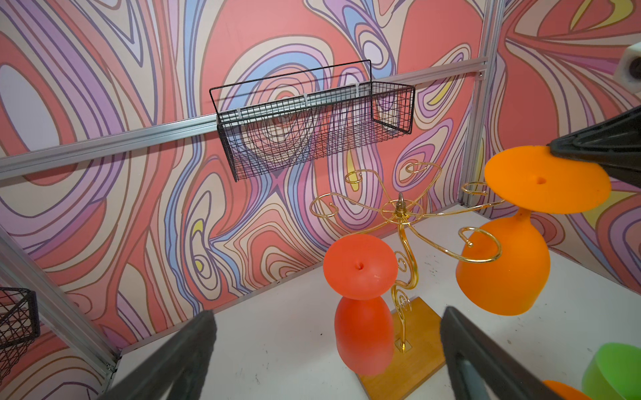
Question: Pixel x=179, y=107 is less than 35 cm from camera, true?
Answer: no

